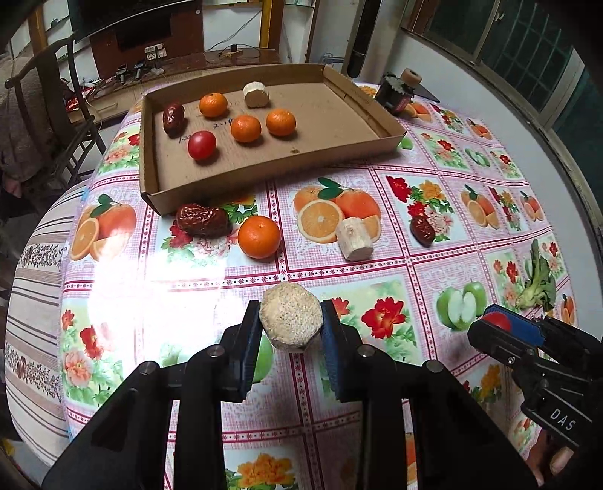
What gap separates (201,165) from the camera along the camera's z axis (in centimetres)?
22.1

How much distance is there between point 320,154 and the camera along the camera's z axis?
0.214m

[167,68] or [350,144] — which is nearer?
[350,144]

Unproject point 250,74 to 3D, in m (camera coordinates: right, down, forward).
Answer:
(-0.059, -0.264, 0.280)

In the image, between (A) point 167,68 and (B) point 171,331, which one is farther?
(A) point 167,68

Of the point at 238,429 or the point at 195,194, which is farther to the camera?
the point at 195,194

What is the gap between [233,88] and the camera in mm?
287

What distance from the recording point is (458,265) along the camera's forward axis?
0.683ft

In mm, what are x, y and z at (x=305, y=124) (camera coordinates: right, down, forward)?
(21, -156, 269)

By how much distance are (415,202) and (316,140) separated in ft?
0.458

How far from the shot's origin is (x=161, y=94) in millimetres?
237

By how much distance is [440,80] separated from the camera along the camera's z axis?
3.444 feet

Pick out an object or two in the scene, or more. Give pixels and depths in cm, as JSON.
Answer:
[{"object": "wrinkled date", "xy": [204, 221], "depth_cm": 17.5}, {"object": "cardboard tray", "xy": [381, 117], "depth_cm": 26.7}, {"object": "desk", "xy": [158, 271], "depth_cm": 17.2}]

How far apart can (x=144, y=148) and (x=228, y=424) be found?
0.834 feet

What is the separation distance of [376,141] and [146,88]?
1897mm

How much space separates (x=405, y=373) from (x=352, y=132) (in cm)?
29.4

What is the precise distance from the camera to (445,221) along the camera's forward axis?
0.234 metres

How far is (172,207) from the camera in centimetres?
18.4
